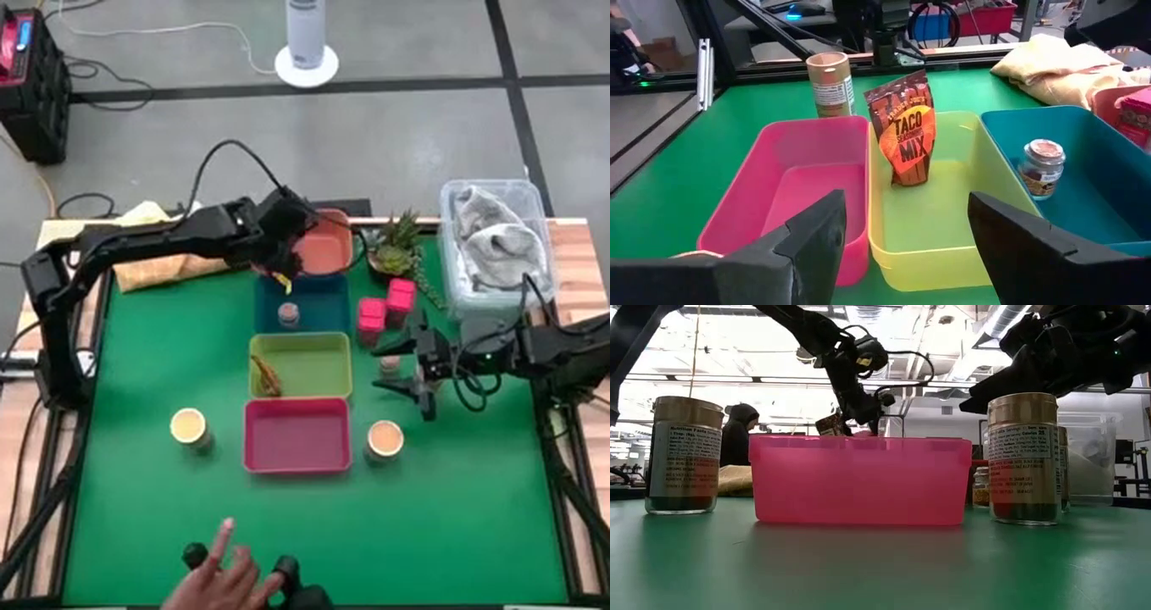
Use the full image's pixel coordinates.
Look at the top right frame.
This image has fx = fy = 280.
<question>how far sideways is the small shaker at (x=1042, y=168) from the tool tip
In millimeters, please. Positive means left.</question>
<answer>-143</answer>
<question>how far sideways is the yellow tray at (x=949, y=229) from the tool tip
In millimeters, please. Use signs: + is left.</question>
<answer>-53</answer>
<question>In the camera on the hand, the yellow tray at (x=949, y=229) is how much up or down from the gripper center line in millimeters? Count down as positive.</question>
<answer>107</answer>
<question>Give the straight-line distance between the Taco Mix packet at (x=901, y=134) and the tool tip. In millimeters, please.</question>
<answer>171</answer>
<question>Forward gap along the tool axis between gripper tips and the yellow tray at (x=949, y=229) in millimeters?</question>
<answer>130</answer>
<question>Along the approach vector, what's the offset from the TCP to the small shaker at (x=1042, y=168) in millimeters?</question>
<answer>148</answer>
